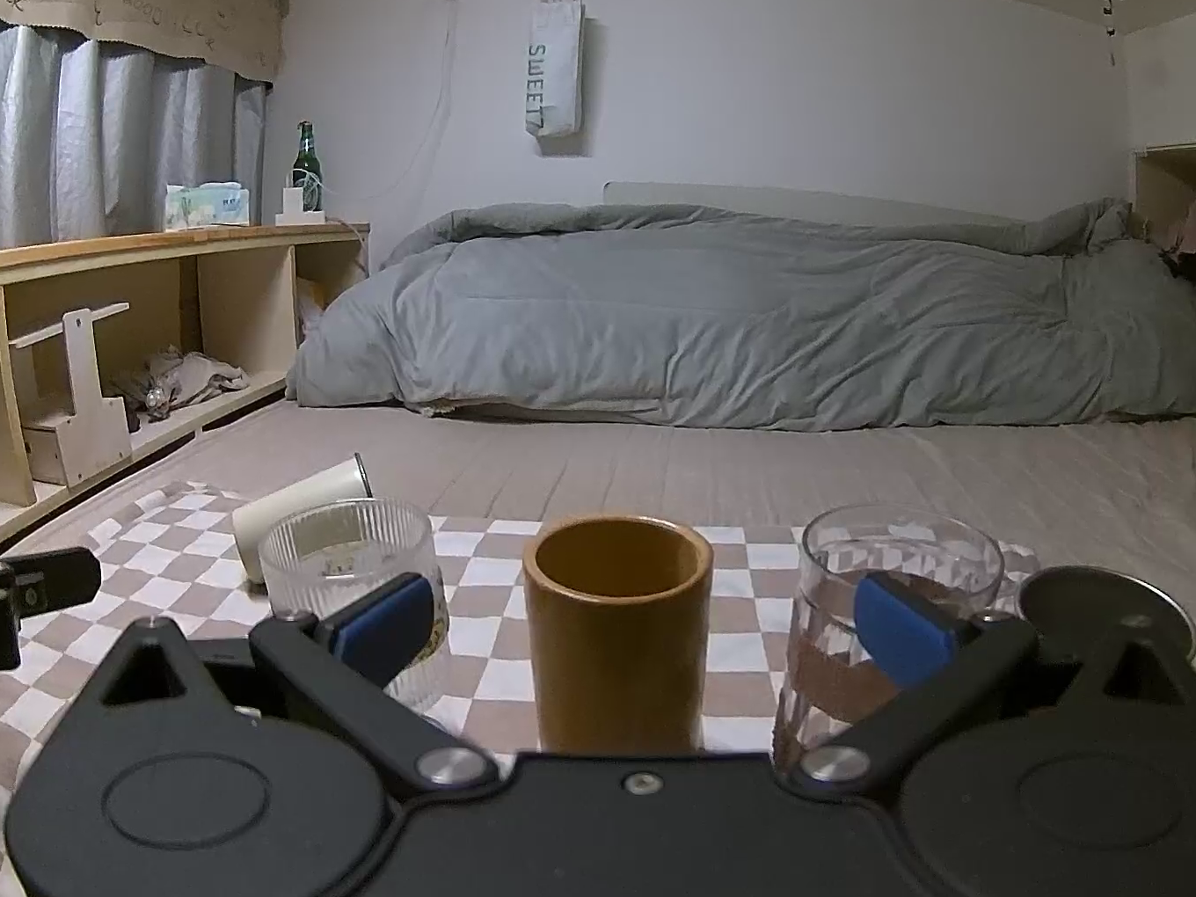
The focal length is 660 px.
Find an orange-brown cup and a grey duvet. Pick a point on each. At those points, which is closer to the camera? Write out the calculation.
Orange-brown cup: at (632, 683), depth: about 21.3 cm
Grey duvet: at (661, 315), depth: about 108.4 cm
Compare the depths: 21.3 < 108.4
Answer: orange-brown cup
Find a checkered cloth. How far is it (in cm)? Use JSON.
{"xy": [168, 557], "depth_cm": 40.5}
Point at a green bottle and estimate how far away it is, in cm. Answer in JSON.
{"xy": [305, 171], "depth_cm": 128.4}
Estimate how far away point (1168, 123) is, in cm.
111.0
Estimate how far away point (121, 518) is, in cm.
49.7
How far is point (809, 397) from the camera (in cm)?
105.5
